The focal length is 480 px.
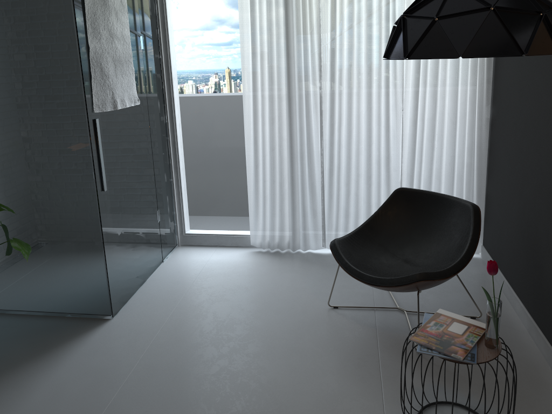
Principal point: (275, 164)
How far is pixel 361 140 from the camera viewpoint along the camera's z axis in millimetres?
3698

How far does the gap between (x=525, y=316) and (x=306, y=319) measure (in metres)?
1.28

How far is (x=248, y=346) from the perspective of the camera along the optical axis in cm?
269

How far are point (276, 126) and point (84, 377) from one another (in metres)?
2.15

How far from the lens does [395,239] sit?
3.14 m

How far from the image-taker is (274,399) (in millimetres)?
2272

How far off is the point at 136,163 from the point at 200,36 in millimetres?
1171

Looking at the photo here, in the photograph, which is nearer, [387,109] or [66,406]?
[66,406]

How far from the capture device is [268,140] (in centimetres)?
382

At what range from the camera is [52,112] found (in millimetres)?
2777

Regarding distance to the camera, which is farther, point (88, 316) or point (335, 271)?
point (335, 271)

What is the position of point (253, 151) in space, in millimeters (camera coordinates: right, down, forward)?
(-180, -107, 3836)

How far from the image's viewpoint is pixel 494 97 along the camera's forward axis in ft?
11.2

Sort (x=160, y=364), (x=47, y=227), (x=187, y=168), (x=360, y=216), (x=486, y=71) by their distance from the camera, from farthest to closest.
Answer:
(x=187, y=168) → (x=360, y=216) → (x=486, y=71) → (x=47, y=227) → (x=160, y=364)

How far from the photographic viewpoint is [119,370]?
2.53 meters

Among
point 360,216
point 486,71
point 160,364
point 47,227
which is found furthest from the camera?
point 360,216

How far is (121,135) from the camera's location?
3146mm

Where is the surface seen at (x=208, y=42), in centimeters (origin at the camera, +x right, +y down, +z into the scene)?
(-54, -97, 380)

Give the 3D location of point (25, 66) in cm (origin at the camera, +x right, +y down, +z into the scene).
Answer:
(-144, -57, 274)

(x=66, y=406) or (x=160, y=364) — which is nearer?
(x=66, y=406)

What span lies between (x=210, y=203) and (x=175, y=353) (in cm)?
163

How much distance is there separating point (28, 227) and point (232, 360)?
1523 millimetres

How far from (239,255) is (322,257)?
0.68m
